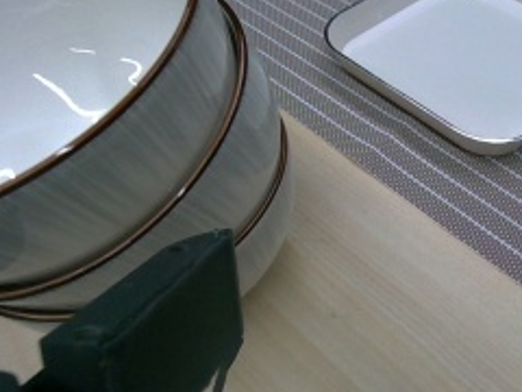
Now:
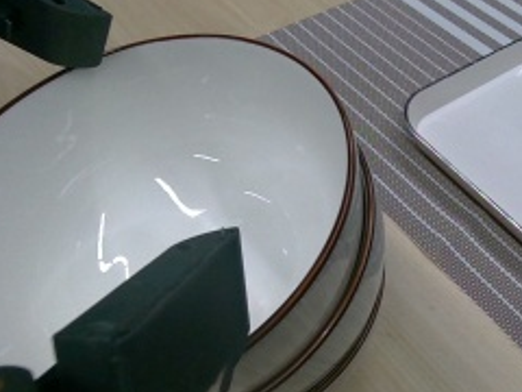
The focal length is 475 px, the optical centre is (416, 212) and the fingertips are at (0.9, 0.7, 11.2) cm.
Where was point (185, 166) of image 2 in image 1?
[65, 62]
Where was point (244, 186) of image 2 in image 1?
[131, 78]
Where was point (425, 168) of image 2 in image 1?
[353, 88]
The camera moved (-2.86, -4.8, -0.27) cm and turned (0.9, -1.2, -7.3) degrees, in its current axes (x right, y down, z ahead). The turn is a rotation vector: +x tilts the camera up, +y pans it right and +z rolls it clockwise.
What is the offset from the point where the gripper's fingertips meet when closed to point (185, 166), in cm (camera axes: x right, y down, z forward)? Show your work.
In image 1: (65, 62)
Lens distortion: small
With the camera's turn undone = (65, 62) rotated by (-0.9, 1.2, 7.3) degrees = (103, 30)
Shift in y = 30 - 166 = -136 px
Pixels from centre = 30 - 212 = -182 px
Depth = (focal length · move down - pixels from centre · move ahead) / shift = (475 · (-4.8) - (-182) · (-0.27)) / (-136) = (-2280 - 49.14) / (-136) = -2329.14 / (-136) = 17.1 cm
Right of the camera = (x - centre x) · depth / focal length = (185 - 416) · 17.1 / 475 = -8.3 cm
Down from the camera = (y - centre y) · depth / focal length = (166 - 212) · 17.1 / 475 = -1.7 cm
Offset = (right, down, depth) - fingertips = (-8.3, -1.7, 17.1) - (0.9, 0.7, 11.2) = (-9.2, -2.4, 5.9) cm
Between the fingers? no
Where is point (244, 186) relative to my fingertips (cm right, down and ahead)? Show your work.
In image 1: (131, 78)
Lens distortion: small
With the camera's turn undone = (131, 78) rotated by (-0.9, 1.2, 7.3) degrees = (164, 54)
Shift in y = 54 - 186 = -132 px
Pixels from centre = 54 - 212 = -158 px
Depth = (focal length · move down - pixels from centre · move ahead) / shift = (475 · (-4.8) - (-158) · (-0.27)) / (-132) = (-2280 - 42.66) / (-132) = -2322.66 / (-132) = 17.6 cm
Right of the camera = (x - centre x) · depth / focal length = (244 - 416) · 17.6 / 475 = -6.4 cm
Down from the camera = (y - centre y) · depth / focal length = (186 - 212) · 17.6 / 475 = -1.0 cm
Offset = (right, down, depth) - fingertips = (-6.4, -1.0, 17.6) - (0.9, 0.7, 11.2) = (-7.3, -1.7, 6.4) cm
Between the fingers? no
